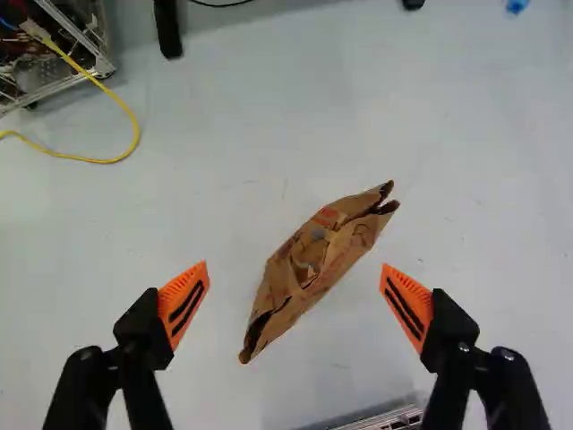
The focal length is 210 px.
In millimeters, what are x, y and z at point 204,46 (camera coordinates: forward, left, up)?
(749, 318, 628)

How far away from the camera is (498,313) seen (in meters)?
0.630

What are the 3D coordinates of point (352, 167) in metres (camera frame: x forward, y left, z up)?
(0.689, -0.187, 0.180)

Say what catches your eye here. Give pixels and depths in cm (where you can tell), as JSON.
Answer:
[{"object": "pale floor", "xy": [457, 134], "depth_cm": 68.7}, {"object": "yellow cord", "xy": [136, 134]}]

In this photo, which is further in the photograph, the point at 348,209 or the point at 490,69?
the point at 490,69

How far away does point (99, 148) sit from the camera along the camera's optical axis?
0.724 metres

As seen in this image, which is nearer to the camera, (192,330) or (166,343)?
(166,343)

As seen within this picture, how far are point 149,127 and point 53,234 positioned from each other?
487 millimetres

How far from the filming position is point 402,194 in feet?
2.214

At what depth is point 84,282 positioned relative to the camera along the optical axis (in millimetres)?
681

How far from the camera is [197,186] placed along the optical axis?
69.9 centimetres

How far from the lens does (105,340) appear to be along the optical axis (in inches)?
26.03

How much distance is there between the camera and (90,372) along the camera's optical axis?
93 mm

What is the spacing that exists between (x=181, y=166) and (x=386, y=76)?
751 mm

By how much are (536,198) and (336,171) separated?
647mm

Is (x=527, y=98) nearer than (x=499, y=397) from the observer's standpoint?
No

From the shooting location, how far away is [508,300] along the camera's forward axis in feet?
2.074

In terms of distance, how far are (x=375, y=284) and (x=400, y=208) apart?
9.86 inches
